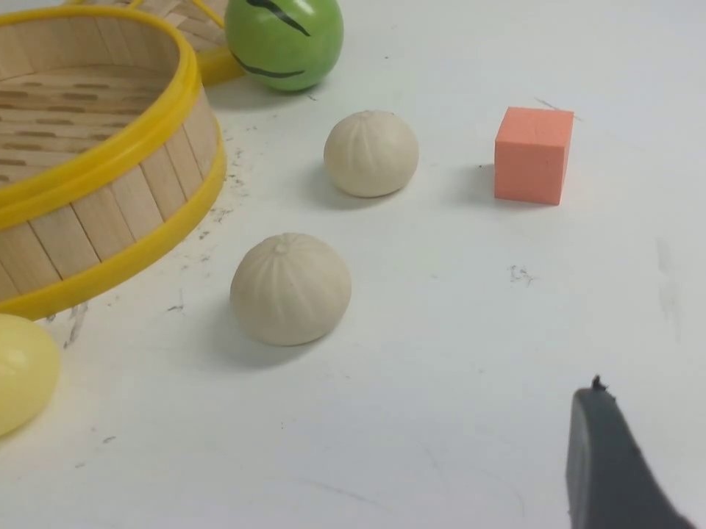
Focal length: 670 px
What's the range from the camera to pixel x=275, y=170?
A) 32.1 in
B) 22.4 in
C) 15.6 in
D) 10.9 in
C) 15.6 in
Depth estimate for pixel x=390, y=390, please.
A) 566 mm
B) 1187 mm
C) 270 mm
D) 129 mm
C) 270 mm
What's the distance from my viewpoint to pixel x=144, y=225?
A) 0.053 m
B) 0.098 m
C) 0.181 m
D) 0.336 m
D) 0.336 m
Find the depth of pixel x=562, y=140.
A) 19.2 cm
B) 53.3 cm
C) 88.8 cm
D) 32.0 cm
D) 32.0 cm
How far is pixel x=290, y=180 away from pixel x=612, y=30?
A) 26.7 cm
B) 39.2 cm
A) 26.7 cm
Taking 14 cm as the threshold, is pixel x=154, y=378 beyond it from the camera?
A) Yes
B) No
A) Yes
